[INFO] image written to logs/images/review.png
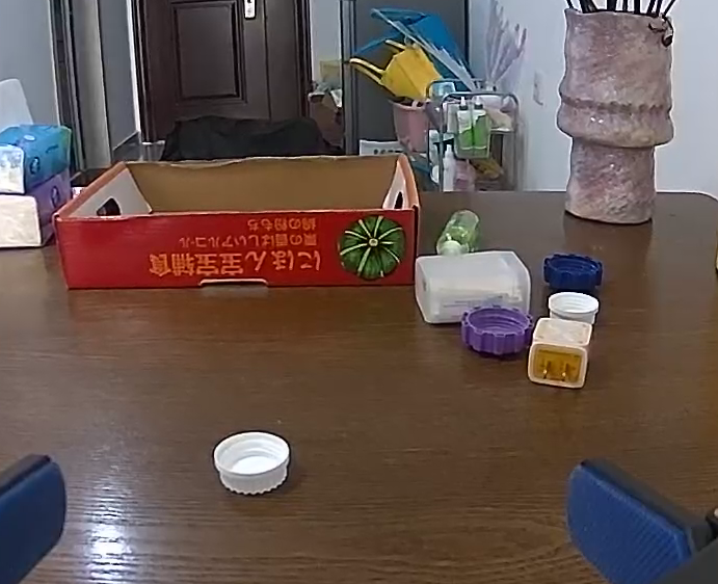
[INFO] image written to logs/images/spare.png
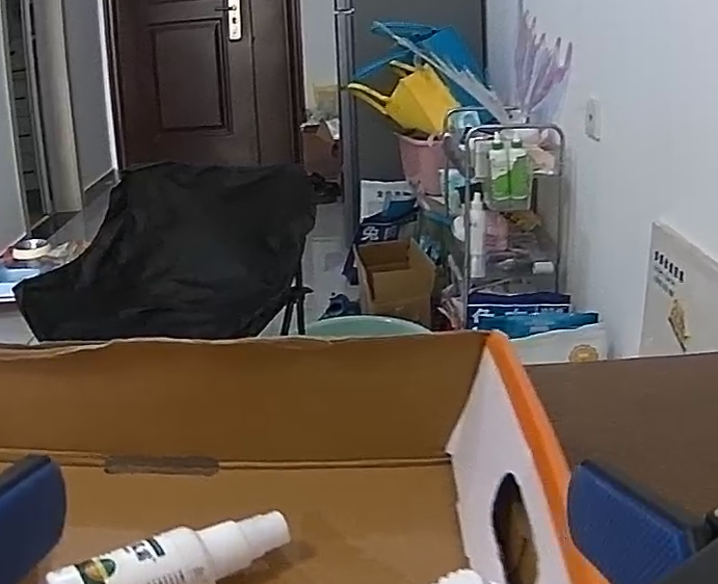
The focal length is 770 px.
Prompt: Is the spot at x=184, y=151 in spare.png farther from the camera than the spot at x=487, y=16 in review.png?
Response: Yes.

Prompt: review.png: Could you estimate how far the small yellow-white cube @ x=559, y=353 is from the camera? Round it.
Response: 19 inches.

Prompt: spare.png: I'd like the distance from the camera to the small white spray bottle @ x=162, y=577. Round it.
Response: 10 inches.

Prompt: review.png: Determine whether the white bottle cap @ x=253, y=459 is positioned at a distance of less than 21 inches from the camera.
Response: Yes.

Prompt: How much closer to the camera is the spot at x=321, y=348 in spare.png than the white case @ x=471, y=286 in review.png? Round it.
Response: 10 inches.

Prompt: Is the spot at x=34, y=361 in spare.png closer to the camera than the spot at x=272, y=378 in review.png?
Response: Yes.

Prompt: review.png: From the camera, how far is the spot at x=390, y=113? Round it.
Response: 128 inches.

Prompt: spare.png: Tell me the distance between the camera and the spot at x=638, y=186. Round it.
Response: 55 inches.

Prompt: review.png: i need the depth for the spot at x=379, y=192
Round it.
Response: 34 inches.

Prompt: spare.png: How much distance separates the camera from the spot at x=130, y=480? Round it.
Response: 14 inches.

